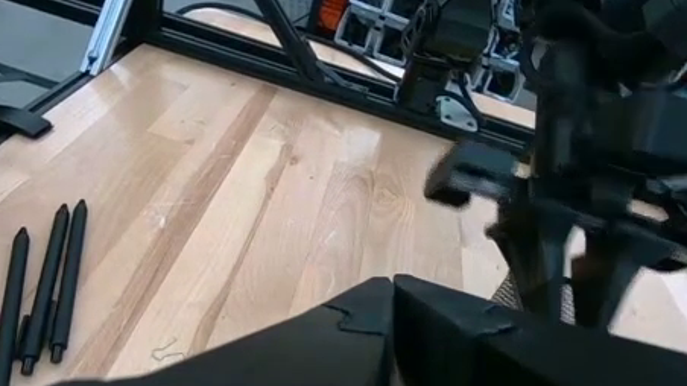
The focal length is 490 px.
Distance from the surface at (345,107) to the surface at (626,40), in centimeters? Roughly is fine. 38 centimeters
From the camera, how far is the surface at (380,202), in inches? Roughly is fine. 19 inches
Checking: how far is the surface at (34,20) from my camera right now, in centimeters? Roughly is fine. 220 centimeters
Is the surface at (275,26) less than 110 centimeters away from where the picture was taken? yes
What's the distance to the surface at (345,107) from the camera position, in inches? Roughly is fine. 25 inches
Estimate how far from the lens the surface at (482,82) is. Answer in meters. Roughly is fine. 2.11 meters
